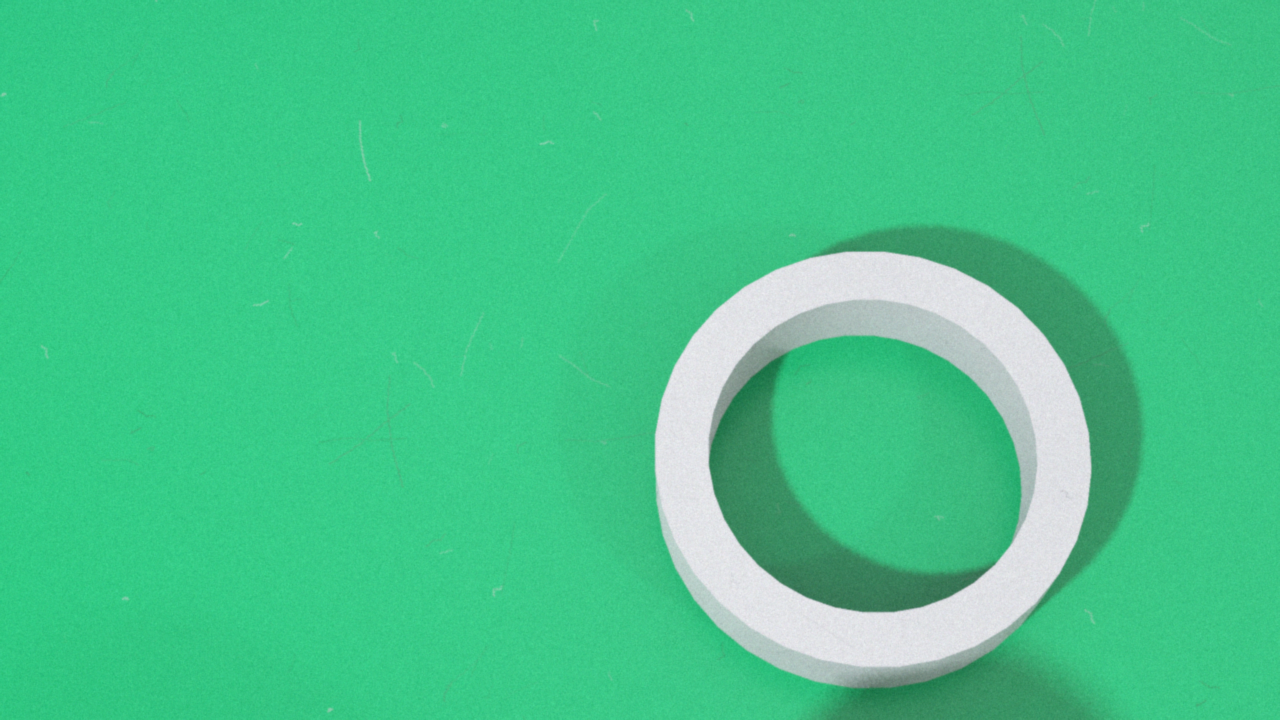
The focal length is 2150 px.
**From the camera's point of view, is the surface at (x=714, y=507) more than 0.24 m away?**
yes

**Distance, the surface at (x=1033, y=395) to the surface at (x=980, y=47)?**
around 0.107 m

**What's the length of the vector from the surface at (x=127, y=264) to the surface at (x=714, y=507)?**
around 0.165 m

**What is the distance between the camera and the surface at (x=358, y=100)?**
around 0.556 m

